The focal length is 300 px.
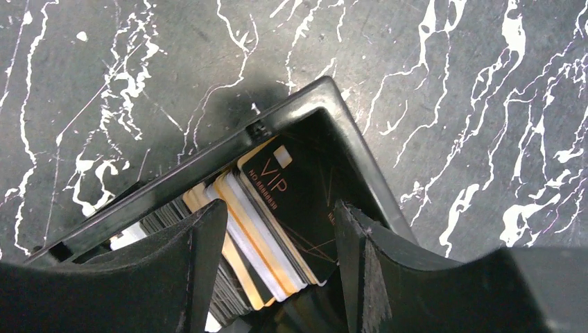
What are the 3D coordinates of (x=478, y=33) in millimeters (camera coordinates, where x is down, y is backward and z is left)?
(-90, -196, -121)

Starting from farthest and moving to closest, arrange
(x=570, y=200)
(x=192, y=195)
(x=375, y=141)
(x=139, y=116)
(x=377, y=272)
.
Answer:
(x=570, y=200) → (x=375, y=141) → (x=139, y=116) → (x=192, y=195) → (x=377, y=272)

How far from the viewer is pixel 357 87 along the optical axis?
0.194 metres

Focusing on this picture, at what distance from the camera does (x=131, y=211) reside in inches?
4.48

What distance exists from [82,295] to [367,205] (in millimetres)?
111

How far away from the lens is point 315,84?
0.372ft

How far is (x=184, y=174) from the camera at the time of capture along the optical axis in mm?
113

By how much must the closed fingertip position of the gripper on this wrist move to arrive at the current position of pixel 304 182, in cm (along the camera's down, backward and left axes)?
(-1.1, -1.4, -1.3)

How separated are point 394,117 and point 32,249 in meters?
0.251

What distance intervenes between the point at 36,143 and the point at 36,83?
35 mm

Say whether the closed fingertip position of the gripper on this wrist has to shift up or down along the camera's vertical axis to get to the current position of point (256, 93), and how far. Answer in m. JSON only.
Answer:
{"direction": "up", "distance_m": 0.065}

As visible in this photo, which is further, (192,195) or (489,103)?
(489,103)

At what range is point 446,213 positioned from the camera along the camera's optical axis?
0.226 meters

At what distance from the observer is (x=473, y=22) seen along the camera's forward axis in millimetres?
194

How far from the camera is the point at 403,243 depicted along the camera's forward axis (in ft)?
0.283

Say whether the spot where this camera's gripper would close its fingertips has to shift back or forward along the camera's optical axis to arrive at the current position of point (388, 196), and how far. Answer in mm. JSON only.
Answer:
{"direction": "back", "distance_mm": 20}

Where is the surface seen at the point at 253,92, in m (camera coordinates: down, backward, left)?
(-0.048, -0.186, 0.025)

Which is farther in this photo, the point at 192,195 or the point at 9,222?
the point at 9,222

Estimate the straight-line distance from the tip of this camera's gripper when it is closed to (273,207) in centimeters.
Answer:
1.5

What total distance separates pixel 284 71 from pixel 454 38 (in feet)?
0.373

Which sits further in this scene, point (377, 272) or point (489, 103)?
point (489, 103)

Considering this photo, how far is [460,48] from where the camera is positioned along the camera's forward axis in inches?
7.74

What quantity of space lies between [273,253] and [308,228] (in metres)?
0.026

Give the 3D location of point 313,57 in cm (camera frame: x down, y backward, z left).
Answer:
(-6.9, -18.6, -1.1)

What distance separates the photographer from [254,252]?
17.2cm

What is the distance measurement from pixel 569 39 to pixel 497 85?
5.8 cm

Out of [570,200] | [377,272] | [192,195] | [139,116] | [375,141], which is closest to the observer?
[377,272]
